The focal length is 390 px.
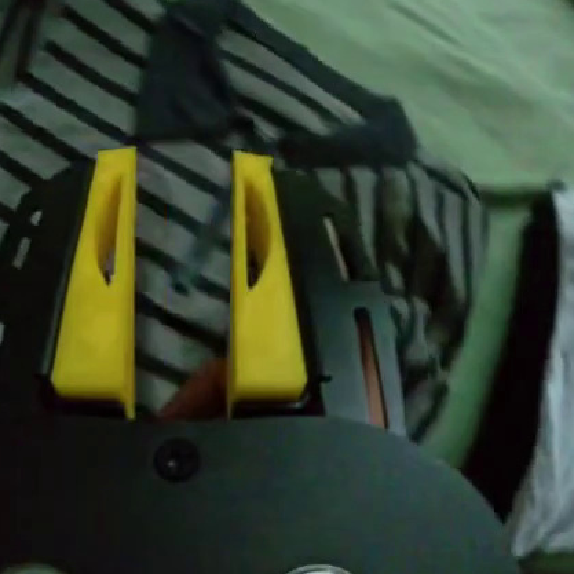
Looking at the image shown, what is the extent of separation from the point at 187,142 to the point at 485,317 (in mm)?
377

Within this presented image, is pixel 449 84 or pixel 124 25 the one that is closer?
pixel 124 25

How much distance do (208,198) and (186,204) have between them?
2.0 centimetres

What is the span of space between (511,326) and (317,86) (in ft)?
1.173

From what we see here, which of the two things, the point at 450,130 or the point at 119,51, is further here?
the point at 450,130

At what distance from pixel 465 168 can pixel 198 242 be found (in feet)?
1.156

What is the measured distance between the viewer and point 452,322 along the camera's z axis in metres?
0.398

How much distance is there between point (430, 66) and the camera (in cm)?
46.9

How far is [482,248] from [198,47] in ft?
1.247

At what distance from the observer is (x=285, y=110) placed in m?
0.356

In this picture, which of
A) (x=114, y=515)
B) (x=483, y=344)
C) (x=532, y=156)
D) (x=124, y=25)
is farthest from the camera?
(x=532, y=156)

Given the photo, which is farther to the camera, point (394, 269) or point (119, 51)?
point (394, 269)

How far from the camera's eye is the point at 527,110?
0.554 meters

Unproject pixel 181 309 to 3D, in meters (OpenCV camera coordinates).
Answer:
(-0.080, 0.019, 0.295)

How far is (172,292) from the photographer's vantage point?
294mm

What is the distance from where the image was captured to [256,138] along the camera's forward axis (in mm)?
337

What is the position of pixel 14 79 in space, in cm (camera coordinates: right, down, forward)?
(-24.1, -17.6, 24.8)

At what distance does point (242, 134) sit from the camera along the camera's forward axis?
335 millimetres

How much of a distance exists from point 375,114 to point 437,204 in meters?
0.117

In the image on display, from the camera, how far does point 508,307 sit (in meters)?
0.449

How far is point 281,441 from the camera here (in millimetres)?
58

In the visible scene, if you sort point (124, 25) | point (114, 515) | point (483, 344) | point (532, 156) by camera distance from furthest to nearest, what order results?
point (532, 156), point (483, 344), point (124, 25), point (114, 515)

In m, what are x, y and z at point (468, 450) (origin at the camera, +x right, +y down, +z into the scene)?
(0.202, 0.186, 0.402)
